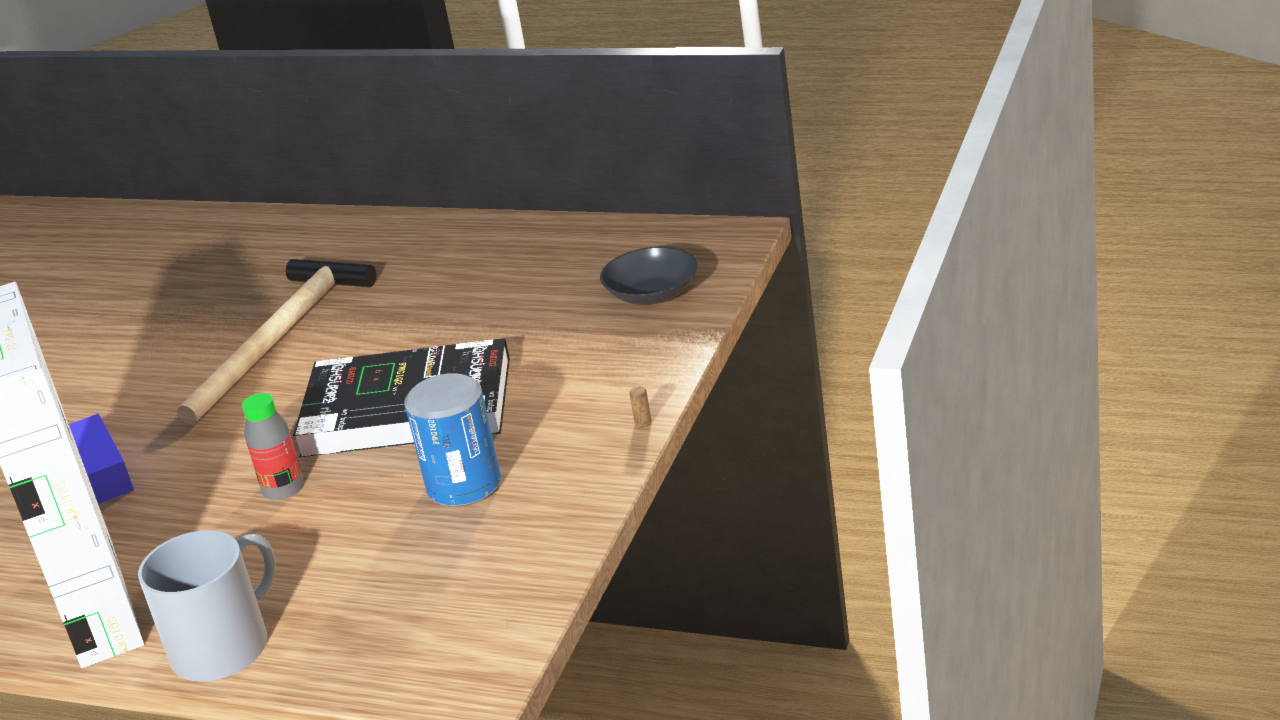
The can at pixel (453, 439) is how far from the camera (feet)? Answer in a sentence.
The can at pixel (453, 439) sits 5.7 ft from the camera.
When you look at this photo, can you tell me which of the two, the block at pixel (101, 459) or the mug at pixel (211, 612), is positioned farther away from the camera that took it? Answer in a sentence.
Of the block at pixel (101, 459) and the mug at pixel (211, 612), the one farther from the camera is the block.
Say the depth of the bottle at pixel (271, 448). Measure in feet. Answer in a sentence.
The distance between the camera and the bottle at pixel (271, 448) comes out to 5.9 ft.
Checking: how far is the can at pixel (453, 439) from the bottle at pixel (271, 448) (feet)? Answer in a sentence.
Between the can at pixel (453, 439) and the bottle at pixel (271, 448), the distance is 0.6 ft.
How far is the spot at pixel (230, 271) from where the picture was taken (feet)? Answer in a sentence.
The spot at pixel (230, 271) lies at roughly 7.4 ft from the camera.
Which of the spot at pixel (139, 637) and the spot at pixel (1123, 506) is the camera farther from? Answer in a sentence.
Comparing the spot at pixel (1123, 506) and the spot at pixel (139, 637), the more distant object is the spot at pixel (1123, 506).
The block at pixel (101, 459) from the mug at pixel (211, 612), distance (feet)? Answer in a sentence.
Taking depth into account, the block at pixel (101, 459) and the mug at pixel (211, 612) are 1.2 ft apart.
Of the spot at pixel (79, 709) and the spot at pixel (426, 430), which lies nearer to the camera? Answer in a sentence.
Looking at the spot at pixel (79, 709) and the spot at pixel (426, 430), what sits nearer the lens is the spot at pixel (426, 430).
